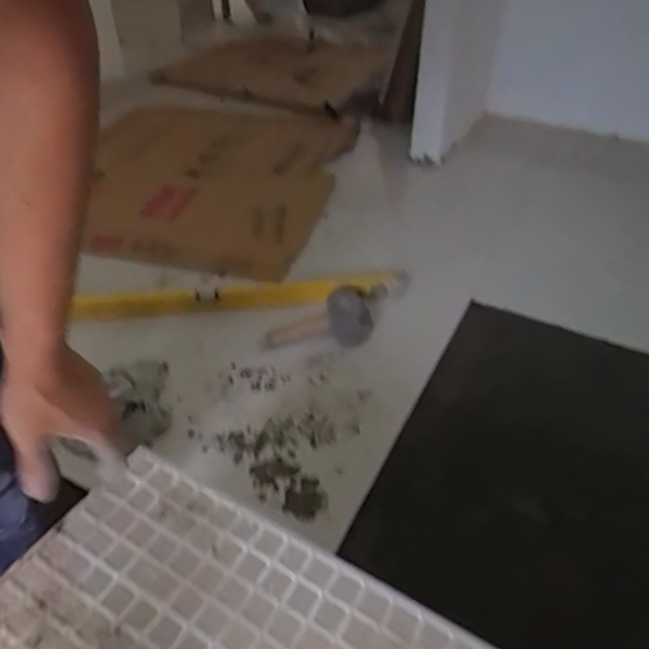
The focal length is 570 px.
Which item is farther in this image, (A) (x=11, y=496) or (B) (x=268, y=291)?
(B) (x=268, y=291)

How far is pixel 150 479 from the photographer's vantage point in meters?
0.60

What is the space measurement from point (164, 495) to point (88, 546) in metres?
0.08

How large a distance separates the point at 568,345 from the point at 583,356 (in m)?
0.04

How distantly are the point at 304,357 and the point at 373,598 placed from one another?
0.69 meters

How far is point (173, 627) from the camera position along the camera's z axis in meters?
0.49

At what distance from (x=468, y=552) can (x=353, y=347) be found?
45.7 centimetres

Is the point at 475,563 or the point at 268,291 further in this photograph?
the point at 268,291

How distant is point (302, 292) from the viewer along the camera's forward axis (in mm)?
1274

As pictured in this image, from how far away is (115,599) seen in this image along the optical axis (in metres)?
0.51

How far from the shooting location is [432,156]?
1.84m

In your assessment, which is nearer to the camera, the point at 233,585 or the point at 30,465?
the point at 30,465

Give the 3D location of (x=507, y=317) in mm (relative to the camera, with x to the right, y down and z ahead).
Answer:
(435, -17, 1355)

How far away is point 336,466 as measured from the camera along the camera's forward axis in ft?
3.21

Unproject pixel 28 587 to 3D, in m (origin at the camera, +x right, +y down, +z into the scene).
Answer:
(-0.268, 0.238, 0.517)

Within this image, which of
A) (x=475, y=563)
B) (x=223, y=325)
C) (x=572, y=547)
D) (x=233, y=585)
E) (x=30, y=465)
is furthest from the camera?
(x=223, y=325)

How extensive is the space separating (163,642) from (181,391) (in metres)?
0.66

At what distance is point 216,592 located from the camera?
51.4 centimetres

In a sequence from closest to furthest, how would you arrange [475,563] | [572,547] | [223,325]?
[572,547]
[475,563]
[223,325]

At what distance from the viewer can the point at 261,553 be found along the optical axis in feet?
1.77

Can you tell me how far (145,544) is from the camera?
54.7cm

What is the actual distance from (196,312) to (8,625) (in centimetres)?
80.9

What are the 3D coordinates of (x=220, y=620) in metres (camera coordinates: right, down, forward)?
(-0.090, 0.256, 0.495)
